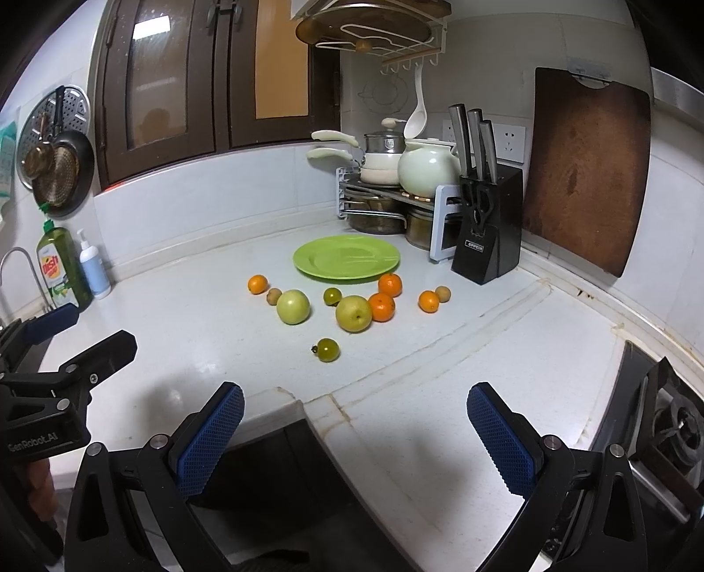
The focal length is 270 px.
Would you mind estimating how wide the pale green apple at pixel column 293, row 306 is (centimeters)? 5.0
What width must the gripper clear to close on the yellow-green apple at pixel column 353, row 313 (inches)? 1.9
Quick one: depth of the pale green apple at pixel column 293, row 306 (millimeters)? 376
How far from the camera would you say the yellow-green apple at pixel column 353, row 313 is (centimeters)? 35.6
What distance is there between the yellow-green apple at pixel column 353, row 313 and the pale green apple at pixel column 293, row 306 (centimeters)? 8.8
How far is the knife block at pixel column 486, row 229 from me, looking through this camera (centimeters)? 45.1
